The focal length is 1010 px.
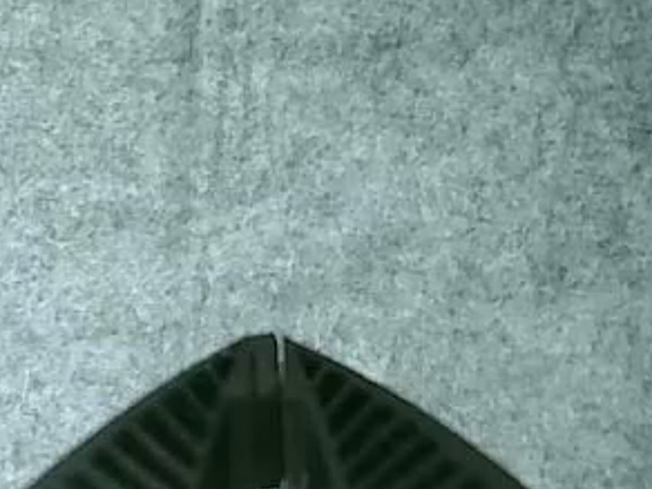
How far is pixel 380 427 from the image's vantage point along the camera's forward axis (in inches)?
4.48

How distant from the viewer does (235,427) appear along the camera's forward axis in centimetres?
11.8

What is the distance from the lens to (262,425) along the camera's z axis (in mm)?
121

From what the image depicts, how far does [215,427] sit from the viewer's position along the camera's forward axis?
0.374 feet
